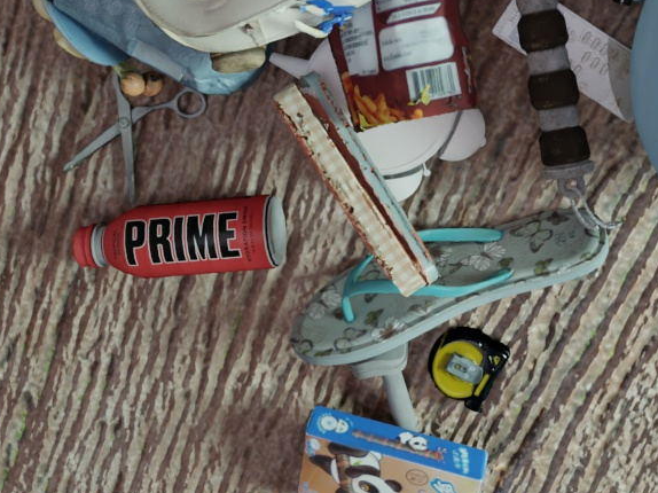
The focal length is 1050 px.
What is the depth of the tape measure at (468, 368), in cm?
88.5
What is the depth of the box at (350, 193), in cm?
79.0
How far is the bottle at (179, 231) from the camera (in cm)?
89.2
